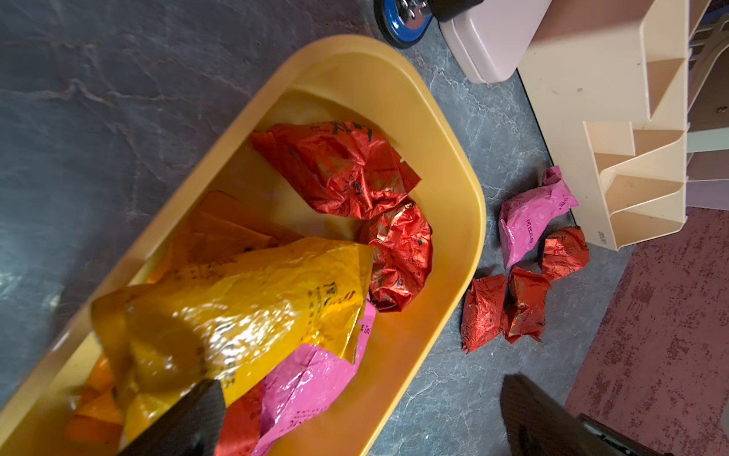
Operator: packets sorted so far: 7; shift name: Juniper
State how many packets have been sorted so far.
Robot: 7 packets
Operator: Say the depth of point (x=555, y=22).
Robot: 22.7 cm
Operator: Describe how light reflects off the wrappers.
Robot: Bright, shiny highlights
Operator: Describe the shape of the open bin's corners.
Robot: The bin's corners are rounded.
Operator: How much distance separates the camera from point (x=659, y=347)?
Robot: 58.6 cm
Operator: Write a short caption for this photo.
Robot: Colorful foil-like packets lie in a yellow bin and on a dark, marbled surface beside it.
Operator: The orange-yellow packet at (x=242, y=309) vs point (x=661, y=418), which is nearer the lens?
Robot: The orange-yellow packet at (x=242, y=309)
